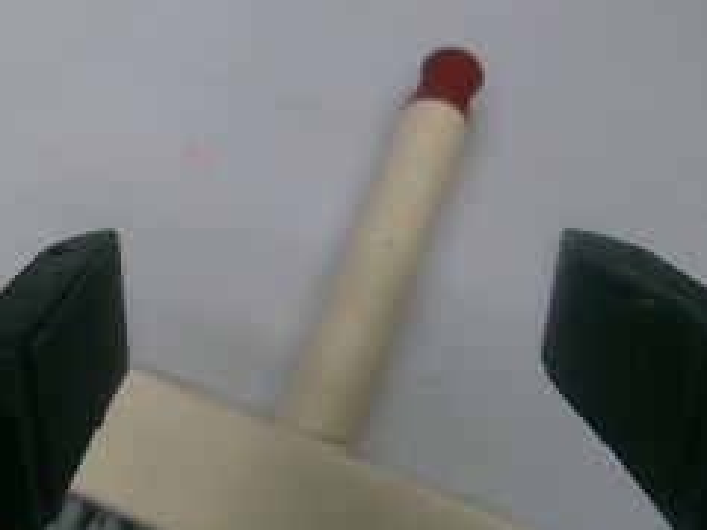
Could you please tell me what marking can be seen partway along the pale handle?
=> There is a small dark spot partway along the handle.
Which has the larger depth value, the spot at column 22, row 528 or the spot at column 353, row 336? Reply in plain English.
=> That's the spot at column 353, row 336.
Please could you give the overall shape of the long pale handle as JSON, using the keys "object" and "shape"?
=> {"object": "handle", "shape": "cylindrical"}
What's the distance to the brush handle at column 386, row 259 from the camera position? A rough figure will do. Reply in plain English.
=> The brush handle at column 386, row 259 sits about 20 cm away.
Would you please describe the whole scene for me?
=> A cream-coloured brush with a red-tipped handle lies on a pale grey-white surface, with some dark bristles visible at the bottom left. Two dark gripper fingers come in from the left and right edges, on either side of the handle.
